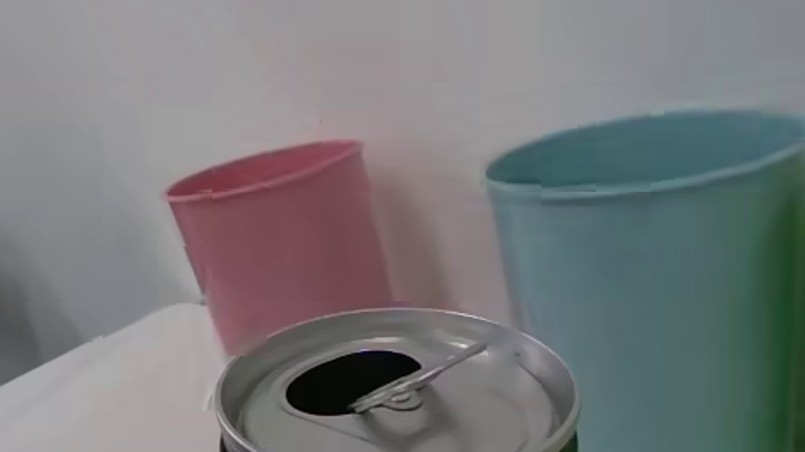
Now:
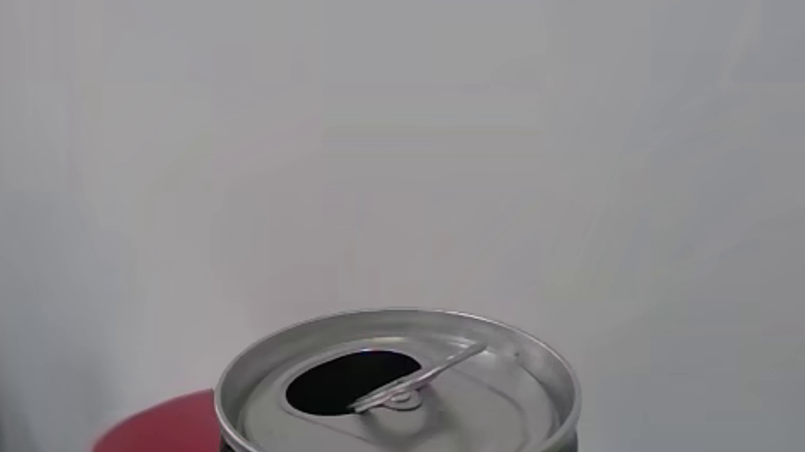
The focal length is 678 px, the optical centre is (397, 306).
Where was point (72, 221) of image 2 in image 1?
[82, 49]
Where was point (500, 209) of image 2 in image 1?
out of view
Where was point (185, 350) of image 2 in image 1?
[217, 144]
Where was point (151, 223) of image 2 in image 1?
[168, 18]
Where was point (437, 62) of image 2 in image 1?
out of view
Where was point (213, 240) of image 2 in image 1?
[235, 12]
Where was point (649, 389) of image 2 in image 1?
[683, 7]
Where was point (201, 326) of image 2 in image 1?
[231, 111]
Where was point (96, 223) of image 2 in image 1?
[108, 41]
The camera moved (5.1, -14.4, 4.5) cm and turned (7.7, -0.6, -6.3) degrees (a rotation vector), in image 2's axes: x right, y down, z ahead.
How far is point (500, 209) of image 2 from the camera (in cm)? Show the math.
In image 1: out of view, so can't triangulate
Depth ≈ 39.2 cm
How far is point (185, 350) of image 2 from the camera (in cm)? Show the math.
In image 1: (217, 144)
Lens distortion: small
Corrected for the turn = (217, 144) rotated by (-7.7, 0.6, 6.3) degrees = (242, 220)
Parallax in y = 220 - 350 = -130 px
Pixels from centre = 220 - 306 = -86 px
Depth = (focal length × move down - pixels from centre × move ahead) / parallax = (678 × (-14.4) - (-86) × 4.5) / (-130) = (-9763.2 - (-387)) / (-130) = -9376.2 / (-130) = 72.1 cm
